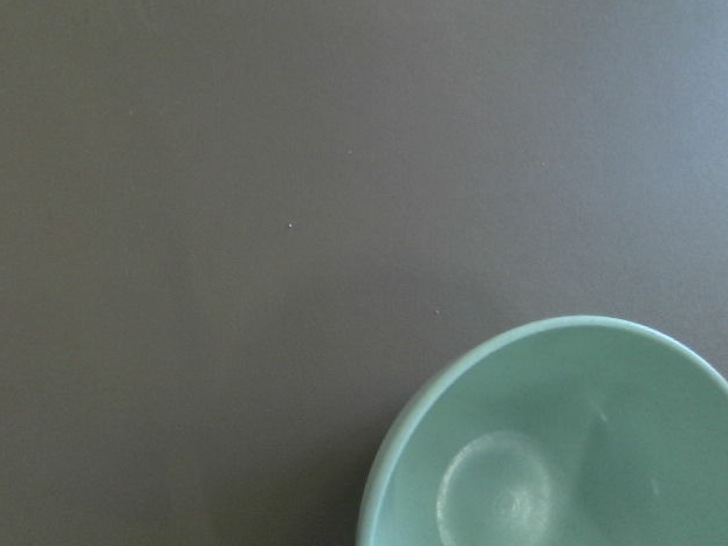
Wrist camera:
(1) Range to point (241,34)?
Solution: 20.4 cm
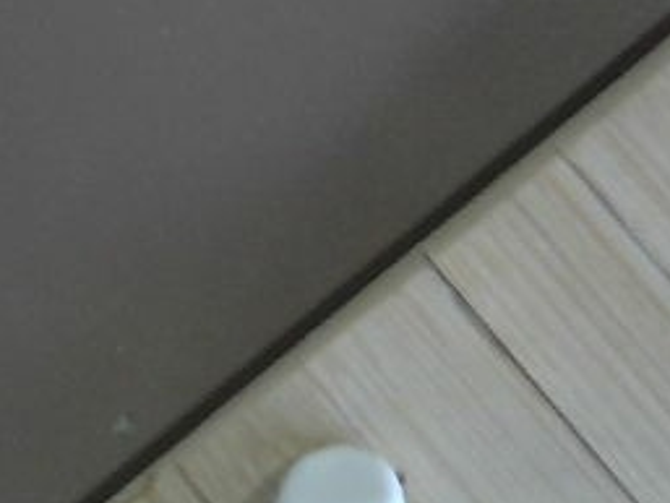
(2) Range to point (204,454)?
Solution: 16.6 cm
